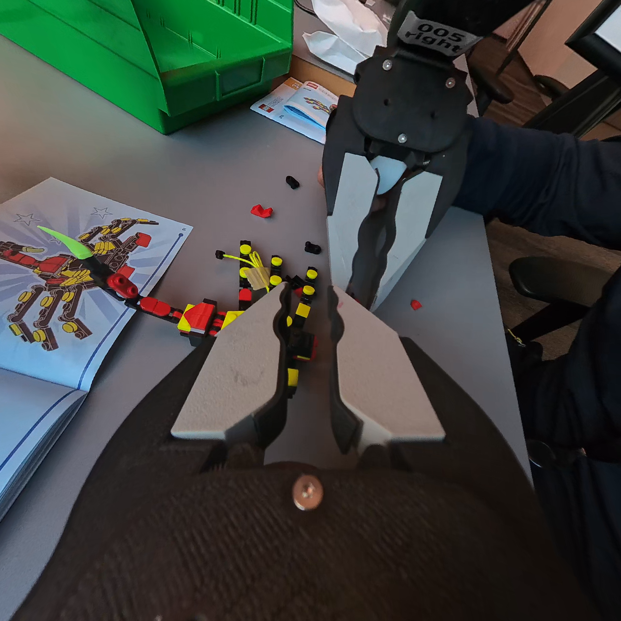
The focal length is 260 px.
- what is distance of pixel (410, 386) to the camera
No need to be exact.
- 8 cm
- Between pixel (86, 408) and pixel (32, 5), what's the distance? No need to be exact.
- 33 cm
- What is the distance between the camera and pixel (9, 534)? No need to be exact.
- 11 cm
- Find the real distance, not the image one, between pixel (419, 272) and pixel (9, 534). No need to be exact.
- 30 cm
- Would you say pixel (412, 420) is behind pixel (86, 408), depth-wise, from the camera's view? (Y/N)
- N
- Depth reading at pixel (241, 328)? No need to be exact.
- 10 cm
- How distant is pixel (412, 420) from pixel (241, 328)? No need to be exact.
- 6 cm
